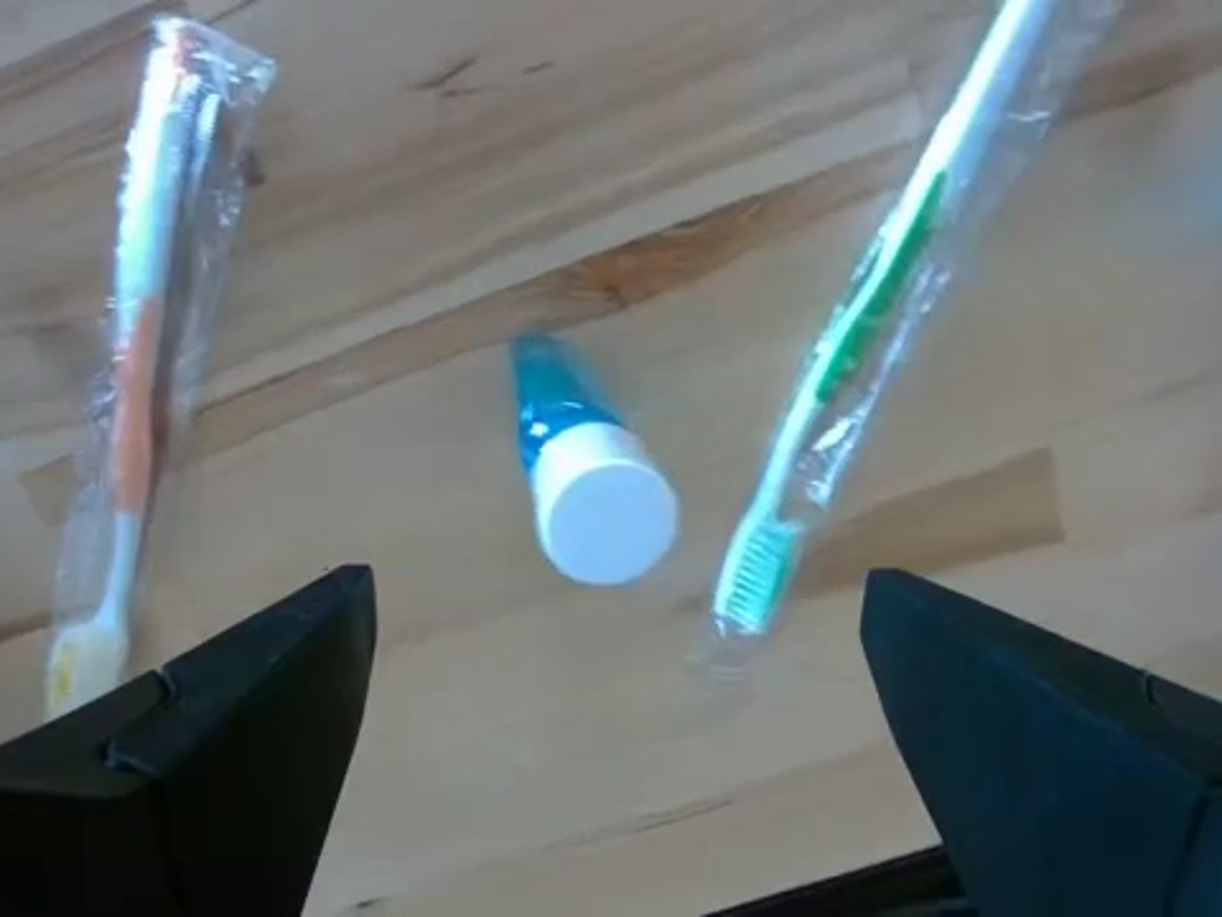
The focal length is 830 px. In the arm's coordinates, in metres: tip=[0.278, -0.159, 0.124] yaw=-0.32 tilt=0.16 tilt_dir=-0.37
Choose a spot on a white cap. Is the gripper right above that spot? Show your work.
White cap: pixel (584, 490)
Spot straight below the gripper: (576, 531)
Offset right in the picture ≈ 0.002 m
Offset up in the picture ≈ 0.007 m
Picture right, in the arm's axes = (cos(yaw), sin(yaw)) = (cos(-0.32), sin(-0.32)) = (0.949, -0.315)
Picture up, in the arm's axes = (-sin(yaw), cos(yaw)) = (0.315, 0.949)
Move = offset right × picture right + offset up × picture up = 0.002 × (0.949, -0.315) + 0.007 × (0.315, 0.949) = (0.004, 0.006) m
Target = tip + move = (0.278, -0.159) + (0.004, 0.006) = (0.282, -0.153) m
Length of the move = √(0.004² + 0.006²) = 0.007 m
Lined up (within 0.02 m)? 0.007 < 0.02, so yes
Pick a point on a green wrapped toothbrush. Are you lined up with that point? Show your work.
Green wrapped toothbrush: pixel (877, 304)
Spot straight below the gripper: (576, 531)
Offset right in the picture ≈ 0.091 m
Offset up in the picture ≈ 0.022 m
Picture right, in the arm's axes = (cos(yaw), sin(yaw)) = (cos(-0.32), sin(-0.32)) = (0.949, -0.315)
Picture up, in the arm's axes = (-sin(yaw), cos(yaw)) = (0.315, 0.949)
Move = offset right × picture right + offset up × picture up = 0.091 × (0.949, -0.315) + 0.022 × (0.315, 0.949) = (0.093, -0.008) m
Target = tip + move = (0.278, -0.159) + (0.093, -0.008) = (0.371, -0.167) m
Length of the move = √(0.093² + (-0.008)²) = 0.093 m
Lined up (within 0.02 m)? 0.093 ≥ 0.02, so no
